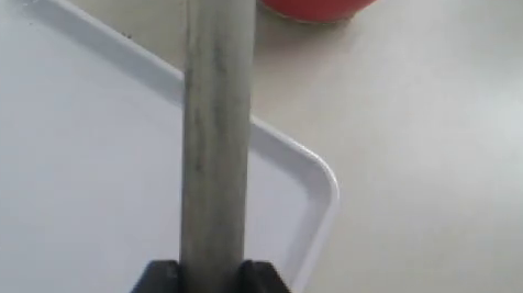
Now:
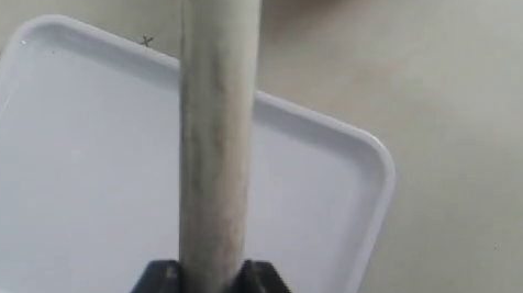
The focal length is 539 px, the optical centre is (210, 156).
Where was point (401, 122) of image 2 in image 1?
[346, 155]
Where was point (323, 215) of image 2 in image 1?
[271, 223]
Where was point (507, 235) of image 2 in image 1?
[432, 271]
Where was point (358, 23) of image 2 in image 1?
[316, 68]
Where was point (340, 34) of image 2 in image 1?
[300, 72]
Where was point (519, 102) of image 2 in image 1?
[442, 159]
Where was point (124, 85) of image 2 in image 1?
[96, 67]
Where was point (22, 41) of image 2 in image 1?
out of view
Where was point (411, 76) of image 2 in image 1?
[357, 119]
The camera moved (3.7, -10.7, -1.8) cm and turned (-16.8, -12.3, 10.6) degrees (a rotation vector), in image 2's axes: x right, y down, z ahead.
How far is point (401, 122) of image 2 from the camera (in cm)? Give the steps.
Match in image 1: (346, 155)
Lens distortion: small
Without the rotation = (346, 155) rotated by (16.8, 12.3, -10.6) degrees = (471, -56)
Shift in y = -56 − 122 = -178 px
Pixels from centre = -56 − 156 = -212 px
Depth = (focal length × move down − pixels from centre × move ahead) / shift = (539 × (-10.7) − (-212) × (-1.8)) / (-178) = (-5767.3 − 381.6) / (-178) = -6148.9 / (-178) = 34.5 cm
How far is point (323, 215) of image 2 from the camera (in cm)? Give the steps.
Match in image 1: (271, 223)
Lens distortion: small
Without the rotation = (271, 223) rotated by (16.8, 12.3, -10.6) degrees = (391, 39)
Shift in y = 39 − 215 = -176 px
Pixels from centre = 39 − 156 = -117 px
Depth = (focal length × move down − pixels from centre × move ahead) / shift = (539 × (-10.7) − (-117) × (-1.8)) / (-176) = (-5767.3 − 210.6) / (-176) = -5977.9 / (-176) = 34.0 cm
